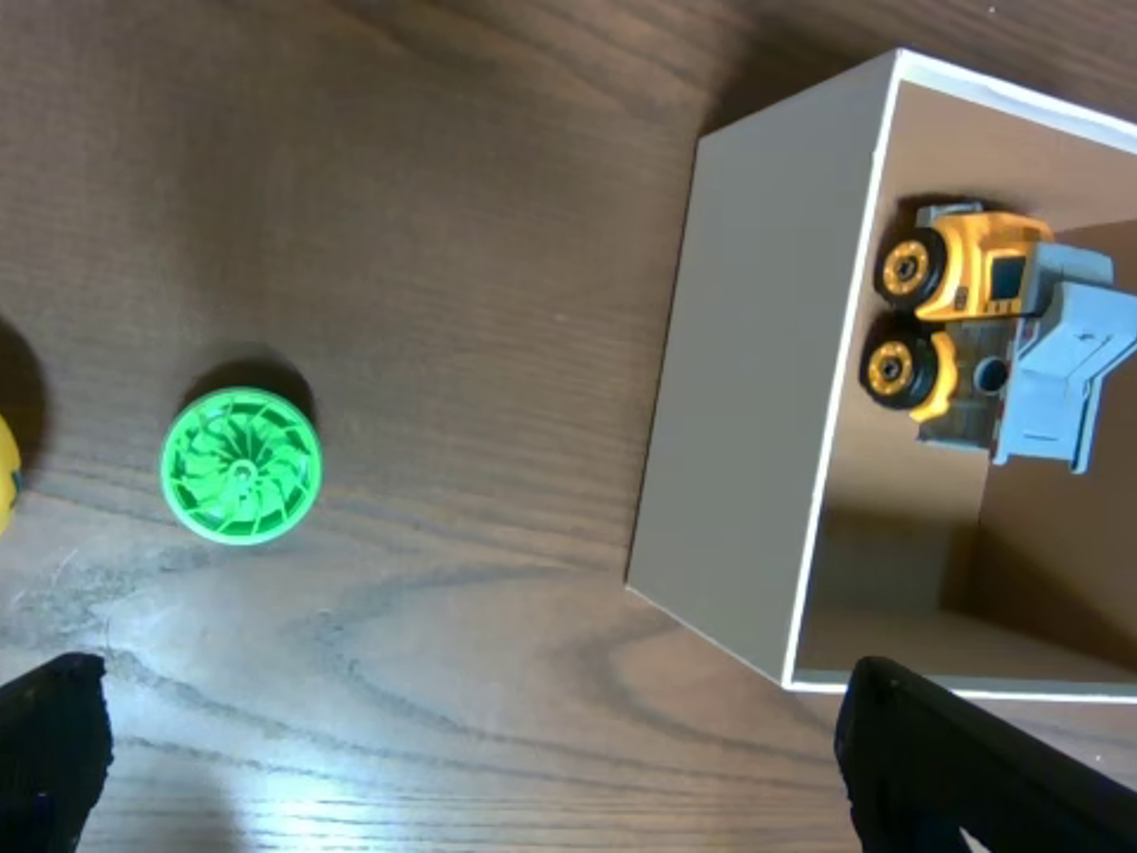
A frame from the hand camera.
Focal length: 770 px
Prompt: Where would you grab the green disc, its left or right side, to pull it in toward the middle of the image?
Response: right

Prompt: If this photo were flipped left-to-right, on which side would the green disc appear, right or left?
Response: right

